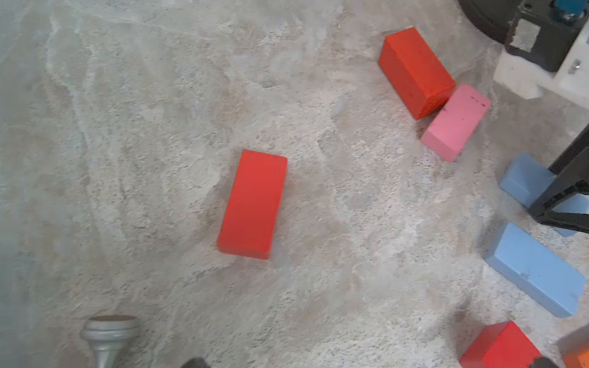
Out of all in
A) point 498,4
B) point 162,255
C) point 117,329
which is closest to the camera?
point 117,329

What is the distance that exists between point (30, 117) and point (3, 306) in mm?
107

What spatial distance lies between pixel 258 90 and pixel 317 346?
165 mm

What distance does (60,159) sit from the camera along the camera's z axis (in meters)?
0.256

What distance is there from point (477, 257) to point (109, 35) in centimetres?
29.6

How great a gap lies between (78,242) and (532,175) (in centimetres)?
28.7

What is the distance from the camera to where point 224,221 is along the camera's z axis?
224 millimetres

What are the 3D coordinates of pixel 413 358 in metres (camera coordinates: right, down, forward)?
(0.069, 0.093, 0.207)

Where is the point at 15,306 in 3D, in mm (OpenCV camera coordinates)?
(-136, 57, 226)

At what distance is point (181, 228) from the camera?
0.781ft

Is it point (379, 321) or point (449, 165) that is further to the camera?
point (449, 165)

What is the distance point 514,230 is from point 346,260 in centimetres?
11.1

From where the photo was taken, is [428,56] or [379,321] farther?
[428,56]

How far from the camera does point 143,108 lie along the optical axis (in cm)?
27.0

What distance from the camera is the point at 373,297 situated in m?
0.220

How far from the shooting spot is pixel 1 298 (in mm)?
227

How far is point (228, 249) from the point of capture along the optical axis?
0.732 ft

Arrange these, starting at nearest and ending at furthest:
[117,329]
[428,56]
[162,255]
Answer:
[117,329] → [162,255] → [428,56]

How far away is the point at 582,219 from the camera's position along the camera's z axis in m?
0.195

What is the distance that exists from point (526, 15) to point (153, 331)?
246mm

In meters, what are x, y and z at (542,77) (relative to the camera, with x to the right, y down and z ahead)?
(0.124, -0.050, 0.161)

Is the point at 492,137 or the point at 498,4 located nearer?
the point at 492,137

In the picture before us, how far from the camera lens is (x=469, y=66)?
285 mm
